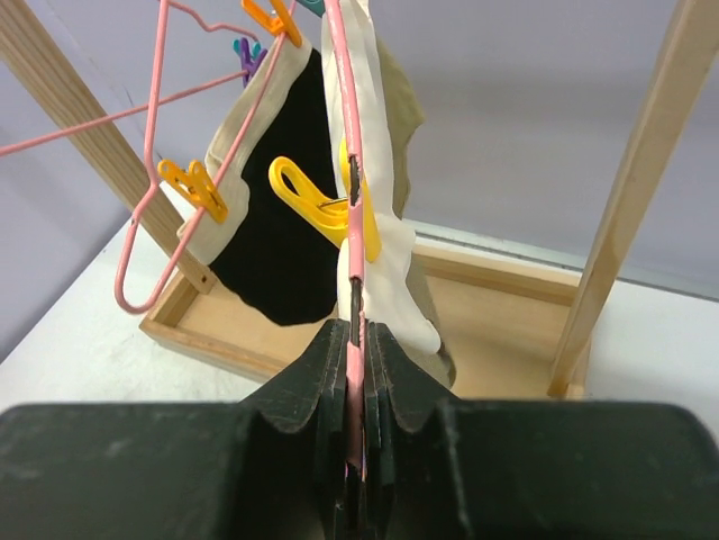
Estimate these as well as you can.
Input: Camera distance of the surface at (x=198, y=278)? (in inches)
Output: Roughly 26.6 in from the viewpoint.
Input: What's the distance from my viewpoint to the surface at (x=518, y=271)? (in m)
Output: 0.561 m from the camera.
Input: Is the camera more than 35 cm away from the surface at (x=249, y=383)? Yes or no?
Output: Yes.
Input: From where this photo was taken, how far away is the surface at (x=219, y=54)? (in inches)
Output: I'd estimate 24.4 in.
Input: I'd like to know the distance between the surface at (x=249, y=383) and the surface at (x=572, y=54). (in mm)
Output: I'd say 536 mm.
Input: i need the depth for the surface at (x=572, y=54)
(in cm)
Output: It's 43.0 cm away.
